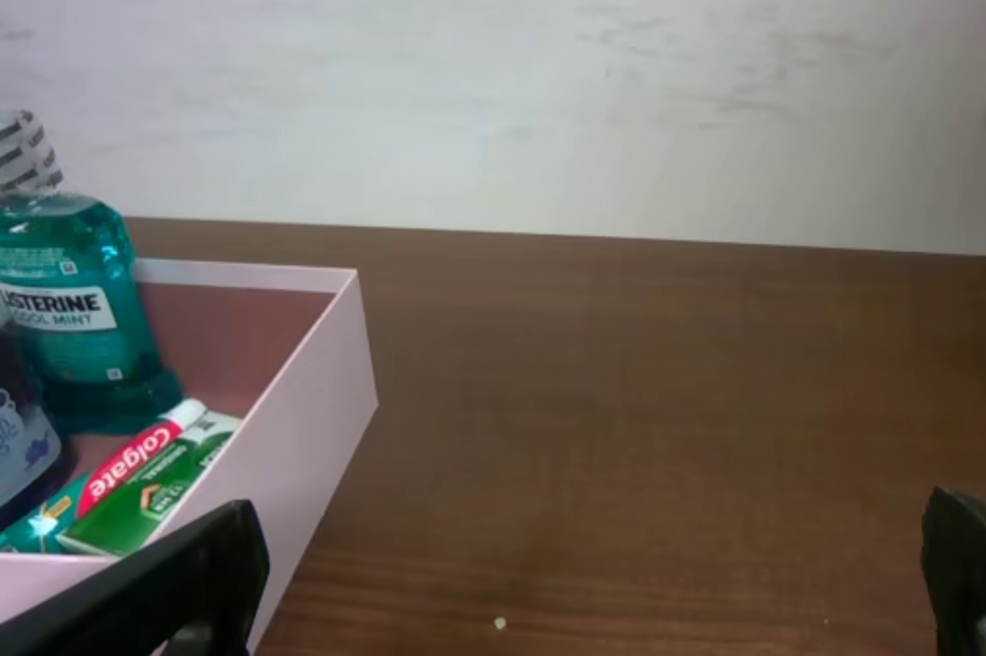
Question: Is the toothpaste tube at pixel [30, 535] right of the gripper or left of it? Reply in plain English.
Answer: The toothpaste tube at pixel [30, 535] lies to the gripper's left.

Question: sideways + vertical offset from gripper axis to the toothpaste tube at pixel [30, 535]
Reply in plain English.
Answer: Aligning the claw with the toothpaste tube at pixel [30, 535] in the gripper's own frame takes 9.1 inches left and 5.2 inches down.

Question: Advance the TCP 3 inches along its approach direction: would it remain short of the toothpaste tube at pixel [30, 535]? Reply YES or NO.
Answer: YES

